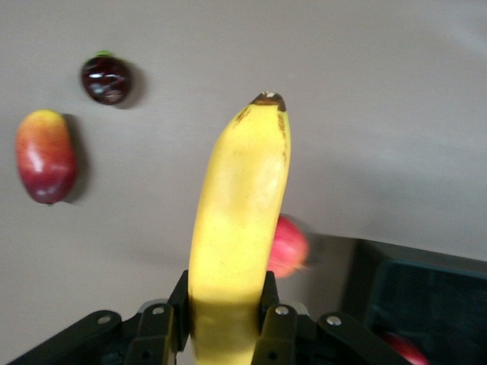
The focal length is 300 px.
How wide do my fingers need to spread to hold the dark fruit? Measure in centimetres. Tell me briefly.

Somewhere near 5.9 centimeters.

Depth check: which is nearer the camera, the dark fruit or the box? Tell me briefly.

Going with the dark fruit.

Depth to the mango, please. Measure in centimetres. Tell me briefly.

Looks like 36.2 centimeters.

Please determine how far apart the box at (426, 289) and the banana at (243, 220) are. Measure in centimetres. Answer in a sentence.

That's roughly 43.2 centimeters.

